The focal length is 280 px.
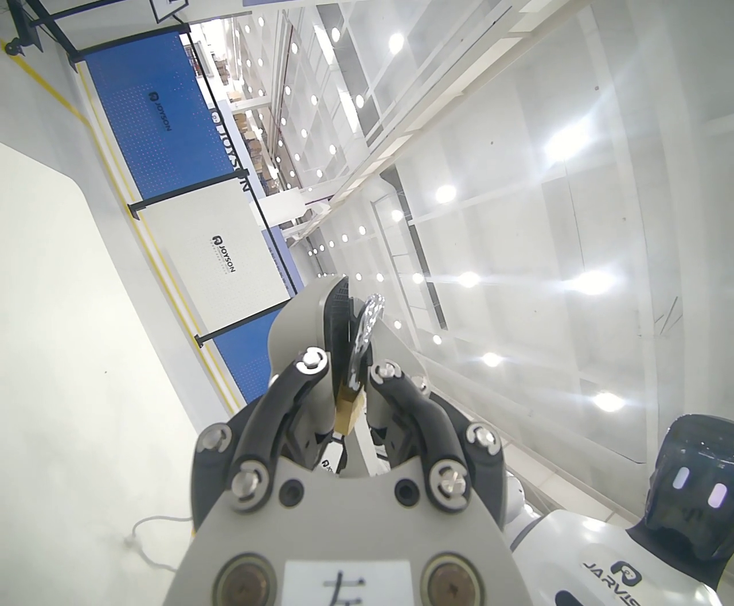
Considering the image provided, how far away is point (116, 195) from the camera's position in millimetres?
2121

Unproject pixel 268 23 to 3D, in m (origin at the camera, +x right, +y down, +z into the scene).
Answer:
(-2.658, -8.336, 7.579)

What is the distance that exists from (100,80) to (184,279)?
1.79m

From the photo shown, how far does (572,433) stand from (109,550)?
8.00 meters

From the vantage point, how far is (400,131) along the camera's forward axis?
5813mm

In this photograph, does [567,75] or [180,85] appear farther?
[567,75]

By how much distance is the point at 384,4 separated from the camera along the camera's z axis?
16.943 feet

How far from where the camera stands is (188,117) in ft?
7.54

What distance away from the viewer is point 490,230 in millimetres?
5706

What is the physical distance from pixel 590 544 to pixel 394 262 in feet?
28.34

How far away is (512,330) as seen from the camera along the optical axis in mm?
6218

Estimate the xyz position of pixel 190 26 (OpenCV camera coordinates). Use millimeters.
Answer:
(-1485, -2455, 2204)

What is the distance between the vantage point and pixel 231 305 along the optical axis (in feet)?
8.77

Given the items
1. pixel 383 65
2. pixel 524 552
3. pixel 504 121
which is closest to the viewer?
pixel 524 552

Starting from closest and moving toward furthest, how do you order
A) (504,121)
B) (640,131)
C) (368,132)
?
(640,131)
(504,121)
(368,132)

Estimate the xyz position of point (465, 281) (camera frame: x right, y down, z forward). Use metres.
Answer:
(2.698, -0.551, 6.802)

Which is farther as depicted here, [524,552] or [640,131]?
[640,131]

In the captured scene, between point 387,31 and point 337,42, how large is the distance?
1979mm

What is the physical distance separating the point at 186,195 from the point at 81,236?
8.023ft

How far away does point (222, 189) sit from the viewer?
98.38 inches

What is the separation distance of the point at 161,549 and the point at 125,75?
333.3 centimetres

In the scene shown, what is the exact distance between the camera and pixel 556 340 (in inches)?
212.26
